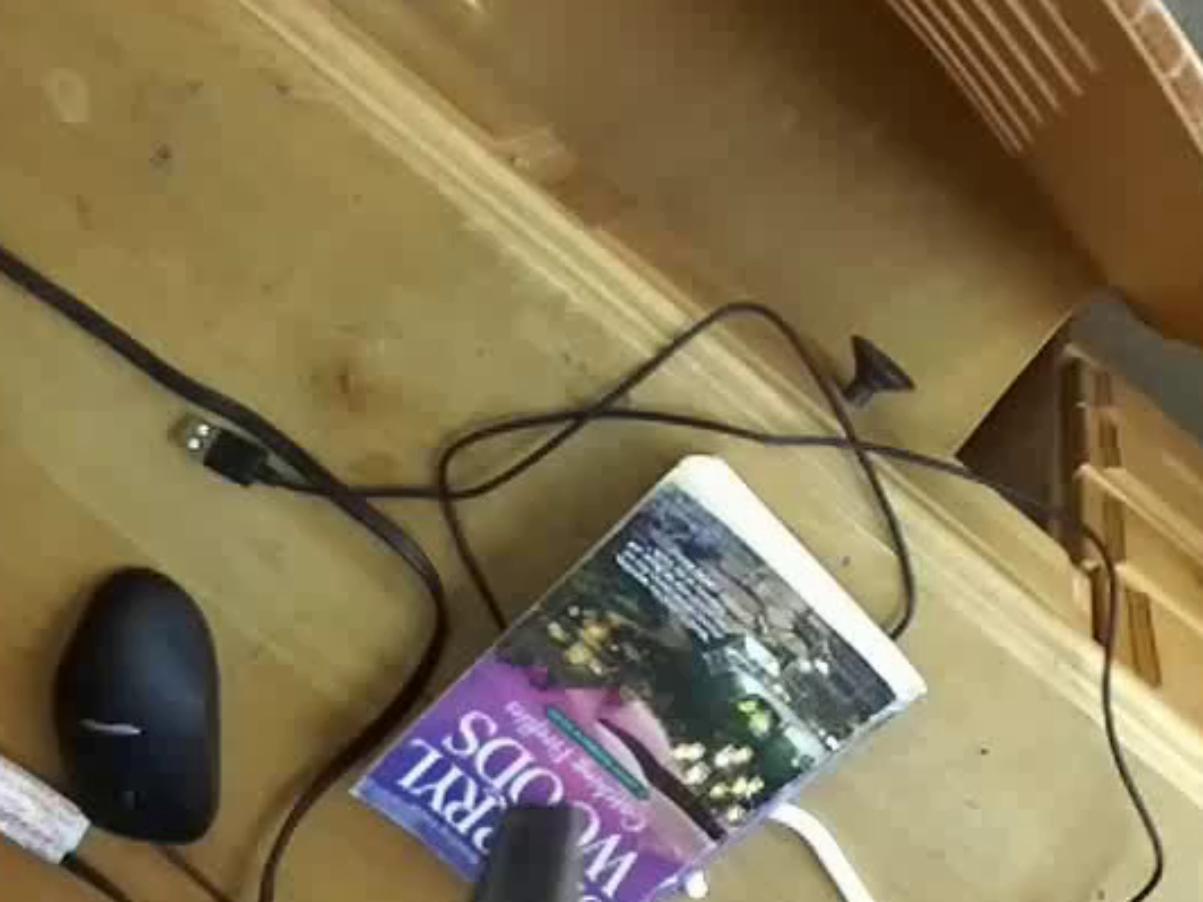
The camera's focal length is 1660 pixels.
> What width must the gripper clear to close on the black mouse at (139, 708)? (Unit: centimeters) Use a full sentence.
The real-world width of the black mouse at (139, 708) is close to 5.5 centimeters.
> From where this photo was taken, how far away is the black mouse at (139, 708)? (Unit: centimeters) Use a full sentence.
Relative to the camera, the black mouse at (139, 708) sits at a depth of 54.5 centimeters.
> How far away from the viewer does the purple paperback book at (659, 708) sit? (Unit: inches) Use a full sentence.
The estimated depth of the purple paperback book at (659, 708) from the camera is 20.1 inches.
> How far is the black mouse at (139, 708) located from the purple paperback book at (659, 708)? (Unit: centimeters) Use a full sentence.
The actual distance between the black mouse at (139, 708) and the purple paperback book at (659, 708) is close to 17.5 centimeters.
